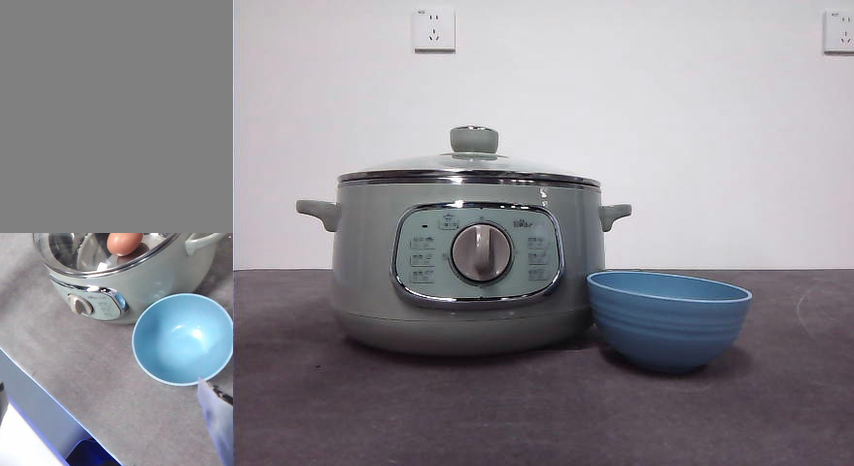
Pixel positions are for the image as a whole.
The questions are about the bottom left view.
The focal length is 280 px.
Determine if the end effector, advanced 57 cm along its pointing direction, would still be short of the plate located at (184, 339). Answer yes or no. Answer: No.
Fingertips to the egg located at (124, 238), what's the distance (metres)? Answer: 0.319 m.
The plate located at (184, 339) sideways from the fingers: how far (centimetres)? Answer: 11.0 cm to the right.
